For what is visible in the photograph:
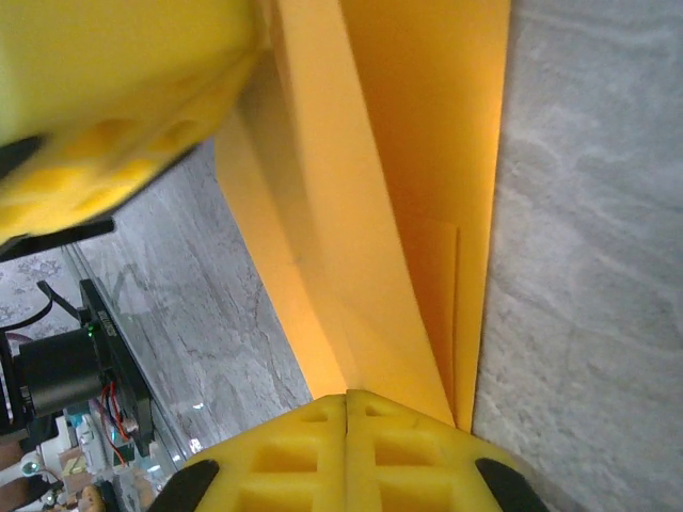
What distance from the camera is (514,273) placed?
0.06 m

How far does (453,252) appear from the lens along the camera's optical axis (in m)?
0.07

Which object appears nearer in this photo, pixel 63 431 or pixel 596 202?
pixel 596 202

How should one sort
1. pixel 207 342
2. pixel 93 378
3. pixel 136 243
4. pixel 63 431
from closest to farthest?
pixel 207 342 → pixel 136 243 → pixel 93 378 → pixel 63 431

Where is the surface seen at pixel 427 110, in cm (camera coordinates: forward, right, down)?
(6.9, 1.4, -2.4)

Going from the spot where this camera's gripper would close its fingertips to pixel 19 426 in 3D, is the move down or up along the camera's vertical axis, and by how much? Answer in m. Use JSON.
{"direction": "down", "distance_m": 0.093}

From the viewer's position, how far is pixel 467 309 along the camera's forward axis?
0.07 m

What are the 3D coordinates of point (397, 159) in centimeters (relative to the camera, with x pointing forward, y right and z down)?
(7.6, 1.0, -1.8)

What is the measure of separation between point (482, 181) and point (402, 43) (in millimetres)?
27

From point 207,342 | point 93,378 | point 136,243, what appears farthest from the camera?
point 93,378

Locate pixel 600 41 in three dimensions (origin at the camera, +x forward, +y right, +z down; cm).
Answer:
(4.7, 2.9, -2.5)

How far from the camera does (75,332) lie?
35.7 centimetres

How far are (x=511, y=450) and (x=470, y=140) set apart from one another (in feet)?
0.16

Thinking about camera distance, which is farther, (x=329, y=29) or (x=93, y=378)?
(x=93, y=378)

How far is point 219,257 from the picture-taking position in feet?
0.48

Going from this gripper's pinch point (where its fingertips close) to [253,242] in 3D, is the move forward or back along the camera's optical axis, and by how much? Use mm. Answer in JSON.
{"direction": "forward", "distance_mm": 29}

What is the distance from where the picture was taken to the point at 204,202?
148mm

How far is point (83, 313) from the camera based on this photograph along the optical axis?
412 millimetres

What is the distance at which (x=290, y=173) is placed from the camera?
0.10 meters

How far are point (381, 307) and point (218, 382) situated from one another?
0.12m

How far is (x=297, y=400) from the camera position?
12.2 centimetres

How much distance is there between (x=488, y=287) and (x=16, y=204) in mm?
77

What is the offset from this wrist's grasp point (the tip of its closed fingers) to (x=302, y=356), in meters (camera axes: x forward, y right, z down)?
(0.019, -0.012, -0.008)

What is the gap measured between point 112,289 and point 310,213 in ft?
0.97

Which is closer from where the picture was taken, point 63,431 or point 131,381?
point 131,381

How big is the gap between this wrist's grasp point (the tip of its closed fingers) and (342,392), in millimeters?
9
